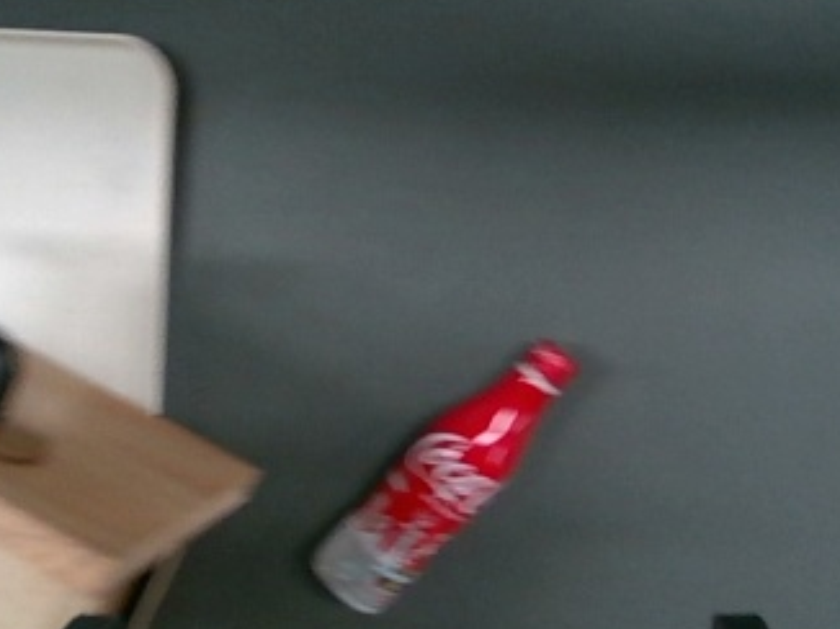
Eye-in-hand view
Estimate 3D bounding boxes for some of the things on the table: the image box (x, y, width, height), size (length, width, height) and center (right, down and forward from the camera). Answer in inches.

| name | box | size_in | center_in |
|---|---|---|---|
| red coca-cola bottle | [312, 343, 265, 271] | [7.4, 2.1, 2.0] | [0.7, 3.6, 23.1] |

